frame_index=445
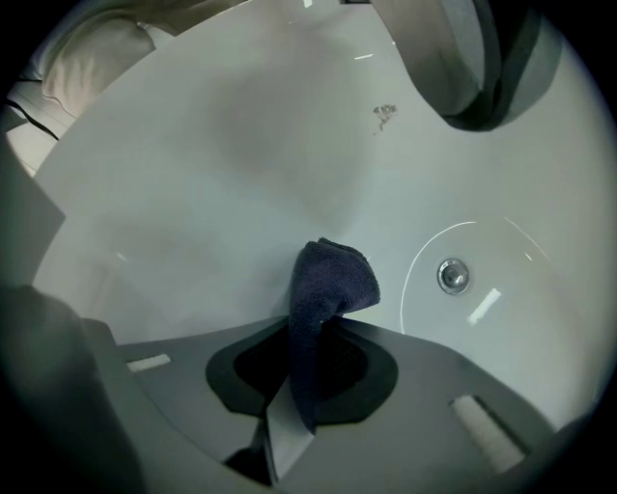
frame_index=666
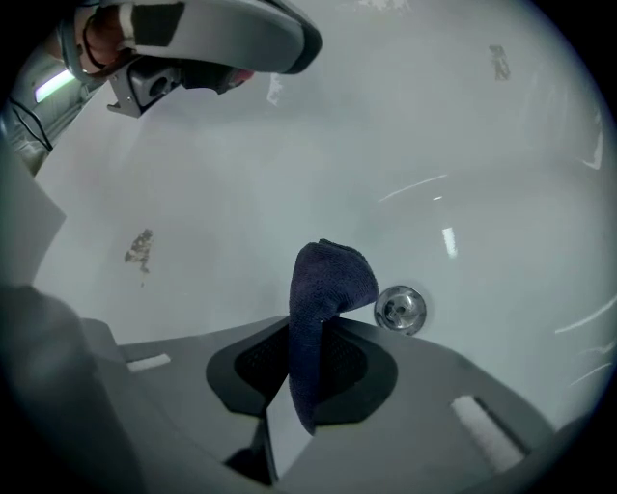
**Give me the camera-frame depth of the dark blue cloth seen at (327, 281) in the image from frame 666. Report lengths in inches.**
The dark blue cloth seen at (327, 281) in the image from frame 666 sits about 3.7 inches away.

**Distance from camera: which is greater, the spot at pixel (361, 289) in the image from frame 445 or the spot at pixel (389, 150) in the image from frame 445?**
My answer is the spot at pixel (389, 150) in the image from frame 445.

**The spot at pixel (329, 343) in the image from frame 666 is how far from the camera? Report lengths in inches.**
3.2 inches, roughly.

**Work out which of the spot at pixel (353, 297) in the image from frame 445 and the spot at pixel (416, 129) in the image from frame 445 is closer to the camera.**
The spot at pixel (353, 297) in the image from frame 445 is in front.

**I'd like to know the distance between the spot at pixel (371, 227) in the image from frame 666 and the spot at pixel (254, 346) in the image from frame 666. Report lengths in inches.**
About 7.6 inches, straight-line.

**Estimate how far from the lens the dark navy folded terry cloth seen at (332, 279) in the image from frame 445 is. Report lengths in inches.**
Roughly 3.8 inches.

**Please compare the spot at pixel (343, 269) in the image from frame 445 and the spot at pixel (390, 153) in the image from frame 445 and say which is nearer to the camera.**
The spot at pixel (343, 269) in the image from frame 445 sits closer.

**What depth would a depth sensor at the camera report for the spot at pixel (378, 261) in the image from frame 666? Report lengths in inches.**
The camera is 7.5 inches from the spot at pixel (378, 261) in the image from frame 666.

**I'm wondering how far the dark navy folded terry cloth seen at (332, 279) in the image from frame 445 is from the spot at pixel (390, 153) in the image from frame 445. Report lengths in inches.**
My estimate is 6.9 inches.

